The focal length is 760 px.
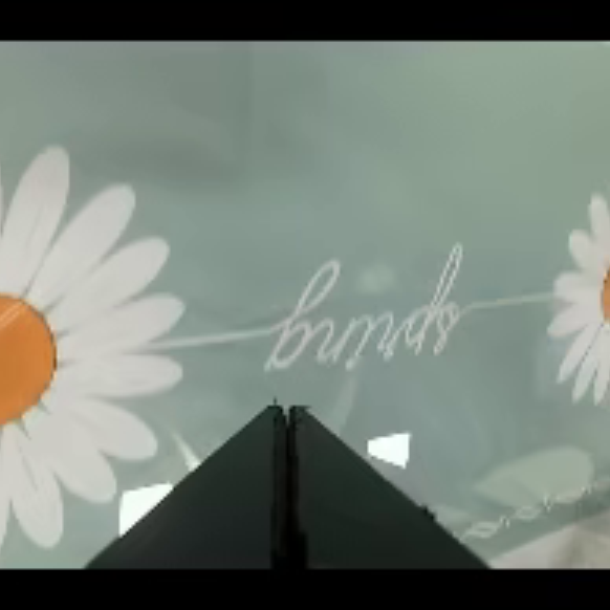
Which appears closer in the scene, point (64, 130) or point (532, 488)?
point (64, 130)

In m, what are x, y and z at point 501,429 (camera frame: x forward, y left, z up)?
(0.357, -0.093, -0.059)

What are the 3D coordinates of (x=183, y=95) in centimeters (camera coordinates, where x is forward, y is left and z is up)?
(22.3, 3.6, 6.2)

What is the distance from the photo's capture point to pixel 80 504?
0.762 feet

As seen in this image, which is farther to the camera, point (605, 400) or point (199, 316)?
point (605, 400)

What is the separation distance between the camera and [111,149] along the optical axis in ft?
0.701

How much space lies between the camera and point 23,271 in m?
0.206

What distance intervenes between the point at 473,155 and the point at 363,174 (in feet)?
0.188

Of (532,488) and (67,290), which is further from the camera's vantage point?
(532,488)

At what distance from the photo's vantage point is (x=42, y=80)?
0.198 meters

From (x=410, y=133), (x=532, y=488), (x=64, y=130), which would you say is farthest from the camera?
(x=532, y=488)

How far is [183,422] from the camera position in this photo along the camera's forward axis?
0.249 metres

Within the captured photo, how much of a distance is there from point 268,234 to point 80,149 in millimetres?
70

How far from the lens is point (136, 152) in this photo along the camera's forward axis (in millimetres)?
218

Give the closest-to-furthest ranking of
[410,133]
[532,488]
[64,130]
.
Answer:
[64,130], [410,133], [532,488]

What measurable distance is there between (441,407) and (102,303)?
165 millimetres

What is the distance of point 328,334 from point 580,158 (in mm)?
155

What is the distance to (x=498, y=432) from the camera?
1.170 feet

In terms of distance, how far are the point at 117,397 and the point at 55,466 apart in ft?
0.090

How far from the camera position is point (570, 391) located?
15.22 inches

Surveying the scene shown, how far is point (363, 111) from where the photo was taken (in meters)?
0.264

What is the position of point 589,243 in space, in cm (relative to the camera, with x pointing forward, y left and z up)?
(36.5, -13.7, 3.0)

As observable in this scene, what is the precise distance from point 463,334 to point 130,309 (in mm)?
155
